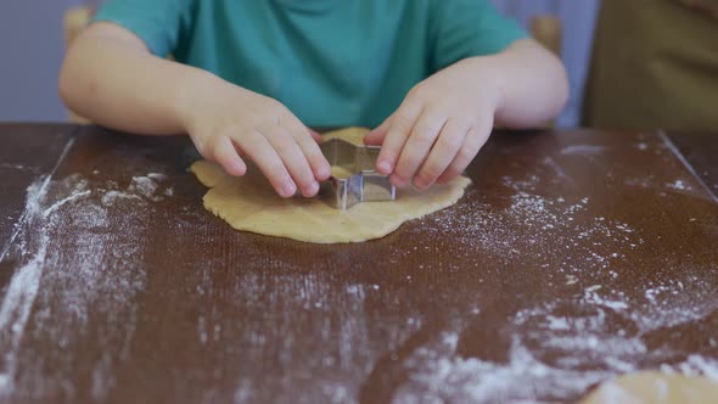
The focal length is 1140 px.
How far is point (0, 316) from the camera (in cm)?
72.1
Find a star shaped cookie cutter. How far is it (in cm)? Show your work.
Location: (357, 180)
Edge pixels: (323, 142), (377, 200)
Size in pixels = √((377 - 323)² + (200 - 142)²) = 79 px
Real size ≈ 6.2 cm
Depth = focal length × real size / size in pixels = 1140 × 6.2 / 79 = 89.5 cm
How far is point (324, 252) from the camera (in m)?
0.81
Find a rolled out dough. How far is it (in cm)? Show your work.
Location: (314, 213)
Edge pixels: (205, 201), (453, 203)
Size in pixels = √((453 - 205)² + (203 - 201)²) = 248 px
Real size ≈ 18.8 cm
Depth = focal length × real size / size in pixels = 1140 × 18.8 / 248 = 86.4 cm
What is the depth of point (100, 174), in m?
0.93
